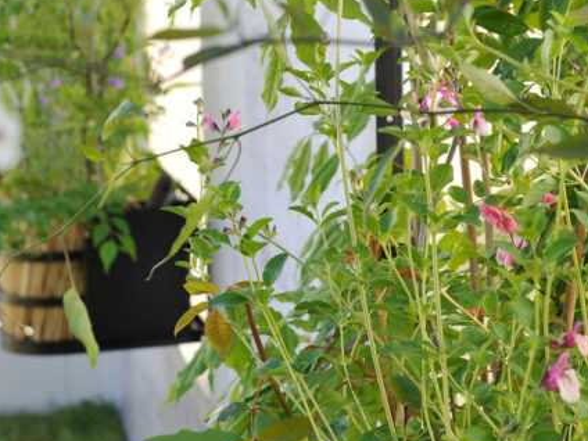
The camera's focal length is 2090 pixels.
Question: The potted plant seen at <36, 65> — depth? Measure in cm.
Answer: 371.6 centimeters

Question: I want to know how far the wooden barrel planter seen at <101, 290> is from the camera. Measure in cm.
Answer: 372.2 centimeters

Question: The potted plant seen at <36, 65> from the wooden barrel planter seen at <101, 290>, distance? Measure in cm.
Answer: 41.7 centimeters

